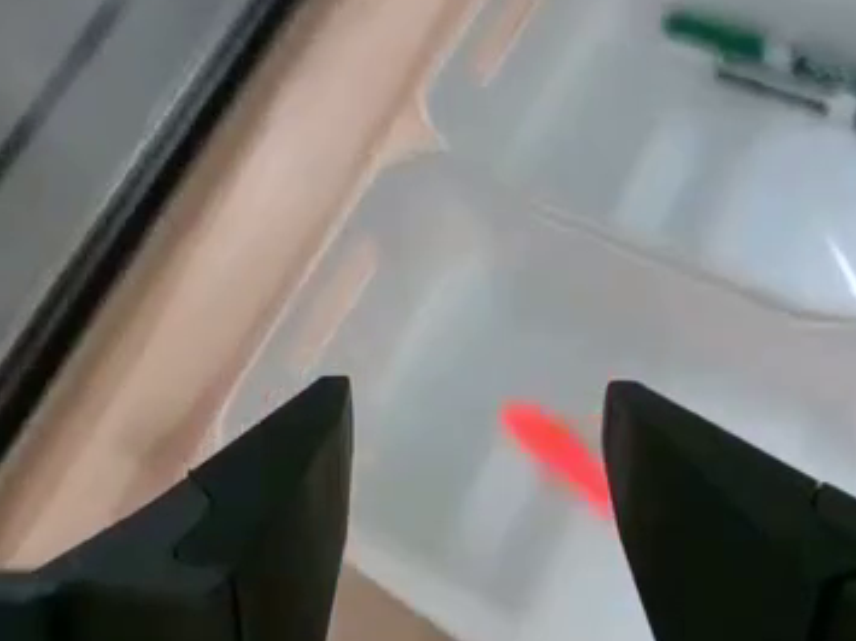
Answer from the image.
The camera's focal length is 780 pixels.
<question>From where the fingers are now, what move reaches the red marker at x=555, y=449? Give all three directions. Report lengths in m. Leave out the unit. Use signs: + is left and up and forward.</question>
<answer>[-0.042, -0.108, 0.167]</answer>
